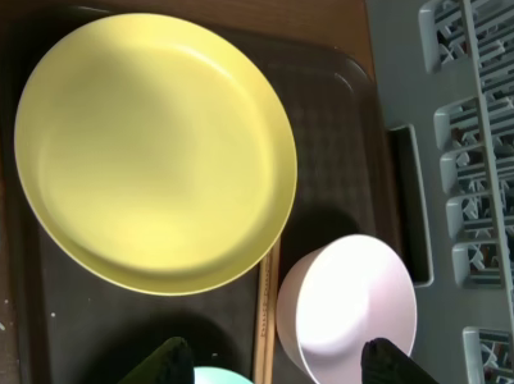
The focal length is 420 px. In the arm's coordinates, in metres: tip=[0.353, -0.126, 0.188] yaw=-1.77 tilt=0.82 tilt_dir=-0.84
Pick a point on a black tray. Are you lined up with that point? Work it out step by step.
Black tray: at (95, 325)
Going straight down, the gripper lands at: (103, 311)
Offset right in the image ≈ -0.004 m
Offset up in the image ≈ -0.008 m
Image right, in the arm's axes = (cos(yaw), sin(yaw)) = (cos(-1.77), sin(-1.77)) = (-0.198, -0.980)
Image up, in the arm's axes = (-sin(yaw), cos(yaw)) = (0.980, -0.198)
Move = offset right × image right + offset up × image up = -0.004 × (-0.198, -0.980) + (-0.008) × (0.980, -0.198) = (-0.007, 0.006) m
Goal = tip + move = (0.353, -0.126) + (-0.007, 0.006) = (0.346, -0.120) m
Length of the move = √((-0.007)² + 0.006²) = 0.009 m
Lined up (within 0.02 m)? 0.009 < 0.02, so yes
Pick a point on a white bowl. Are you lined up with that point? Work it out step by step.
White bowl: at (345, 306)
Going straight down, the gripper lands at: (103, 311)
Offset right in the image ≈ 0.192 m
Offset up in the image ≈ 0.001 m
Image right, in the arm's axes = (cos(yaw), sin(yaw)) = (cos(-1.77), sin(-1.77)) = (-0.198, -0.980)
Image up, in the arm's axes = (-sin(yaw), cos(yaw)) = (0.980, -0.198)
Move = offset right × image right + offset up × image up = 0.192 × (-0.198, -0.980) + 0.001 × (0.980, -0.198) = (-0.037, -0.188) m
Goal = tip + move = (0.353, -0.126) + (-0.037, -0.188) = (0.316, -0.314) m
Length of the move = √((-0.037)² + (-0.188)²) = 0.192 m
Lined up (within 0.02 m)? 0.192 ≥ 0.02, so no
